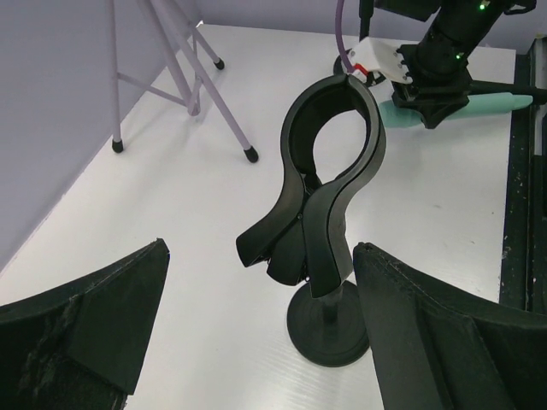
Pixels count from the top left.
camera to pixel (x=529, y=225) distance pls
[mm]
455 millimeters
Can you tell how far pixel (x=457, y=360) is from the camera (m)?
0.067 meters
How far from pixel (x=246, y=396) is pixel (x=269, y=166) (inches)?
13.5 inches
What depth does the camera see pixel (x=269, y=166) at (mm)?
569 millimeters
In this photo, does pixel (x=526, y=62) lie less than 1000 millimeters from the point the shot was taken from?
yes
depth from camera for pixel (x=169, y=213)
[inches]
21.6 inches
